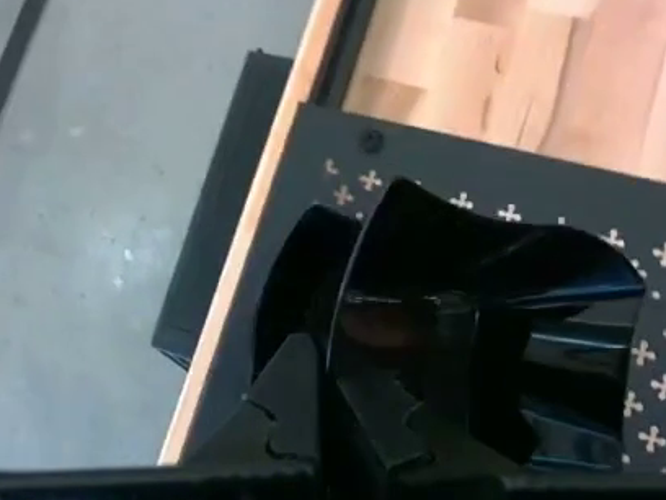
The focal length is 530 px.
Euclidean the small black plate located at (x=466, y=345)–the spot at pixel (x=0, y=422): 141.2 centimeters.
the spot at pixel (x=164, y=419)-the small black plate located at (x=466, y=345) closer to camera: The small black plate located at (x=466, y=345).
the spot at pixel (x=519, y=252) depth estimate: 12.5 centimeters.
farther from lens, the spot at pixel (x=93, y=116) or the spot at pixel (x=477, y=33): The spot at pixel (x=93, y=116).
